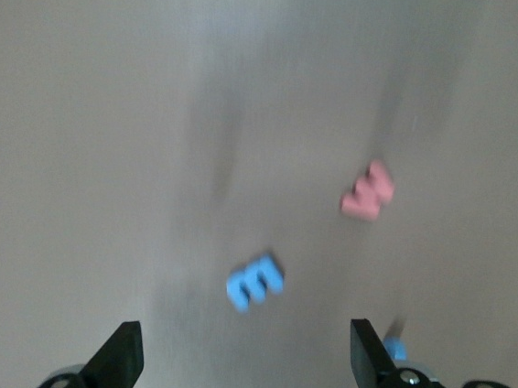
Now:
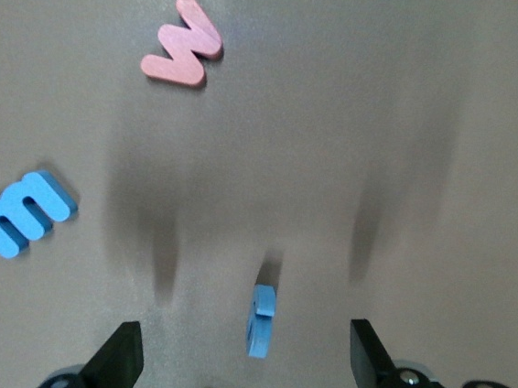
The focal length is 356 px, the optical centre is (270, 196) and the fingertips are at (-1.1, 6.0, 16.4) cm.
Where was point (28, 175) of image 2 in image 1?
[264, 261]
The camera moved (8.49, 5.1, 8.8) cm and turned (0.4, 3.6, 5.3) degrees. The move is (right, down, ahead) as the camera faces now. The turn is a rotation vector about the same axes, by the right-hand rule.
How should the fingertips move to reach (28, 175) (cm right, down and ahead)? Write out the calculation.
Same point in image 1: (264, 261)
Lens distortion: small
Corrected for the turn = (264, 261) rotated by (-0.4, -3.6, -5.3) degrees = (248, 265)
Shift in x = 248 - 28 = 220 px
Pixels from centre = 248 - 270 = -22 px
Depth = (focal length * move right - pixels from centre * move ahead) / shift = (356 * 8.49 - (-22) * 8.8) / 220 = (3022.44 - (-193.6)) / 220 = 3216.04 / 220 = 14.6 cm
Right of the camera = (x - centre x) * depth / focal length = (28 - 270) * 14.6 / 356 = -9.9 cm
Down from the camera = (y - centre y) * depth / focal length = (175 - 196) * 14.6 / 356 = -0.9 cm
From the fingertips = (right, down, depth) - fingertips = (-9.9, -0.9, 14.6) - (-1.1, 6.0, 16.4) = (-8.8, -6.9, -1.8) cm
Between the fingers? no
